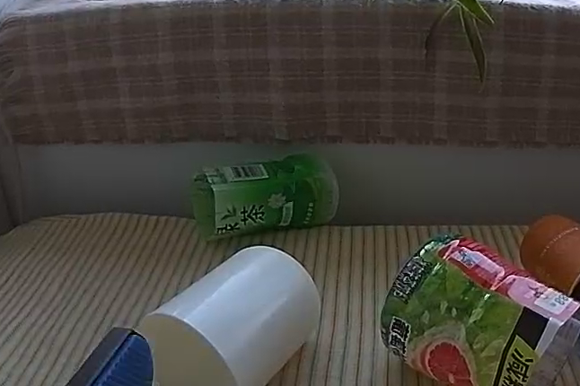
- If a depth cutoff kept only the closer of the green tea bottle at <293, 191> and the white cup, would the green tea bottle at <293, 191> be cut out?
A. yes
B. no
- A
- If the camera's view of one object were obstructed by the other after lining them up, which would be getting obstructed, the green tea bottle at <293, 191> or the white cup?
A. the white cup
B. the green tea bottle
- B
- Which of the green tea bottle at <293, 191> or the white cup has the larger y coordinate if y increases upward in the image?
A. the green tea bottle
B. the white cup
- A
